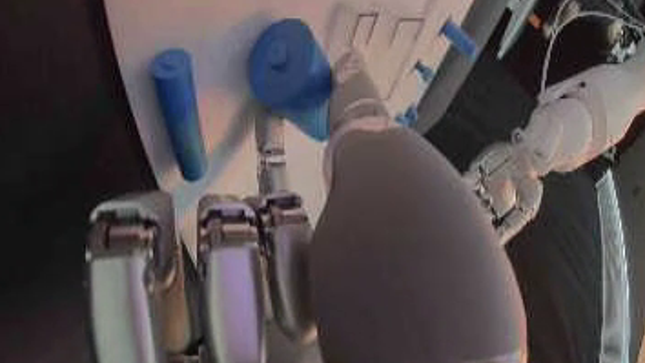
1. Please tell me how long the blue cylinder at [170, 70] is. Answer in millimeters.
46 millimeters.
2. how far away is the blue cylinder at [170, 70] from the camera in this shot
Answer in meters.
0.072 meters.
